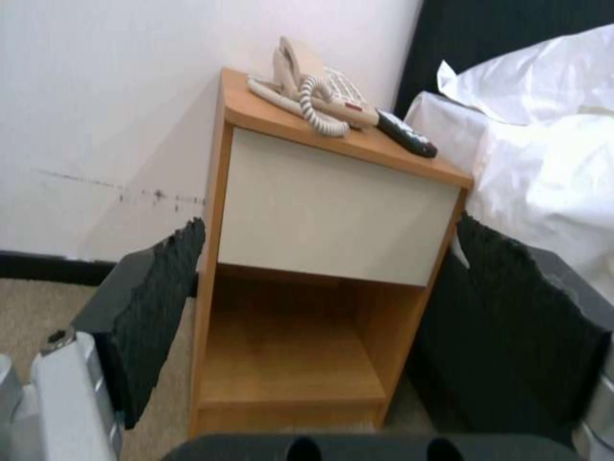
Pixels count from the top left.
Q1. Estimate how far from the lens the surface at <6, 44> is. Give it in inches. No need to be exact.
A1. 22

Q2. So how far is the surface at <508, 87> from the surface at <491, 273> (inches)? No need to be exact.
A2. 26

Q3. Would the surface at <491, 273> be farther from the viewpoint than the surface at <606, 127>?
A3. Nope

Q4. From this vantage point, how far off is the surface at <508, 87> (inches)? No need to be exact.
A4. 24

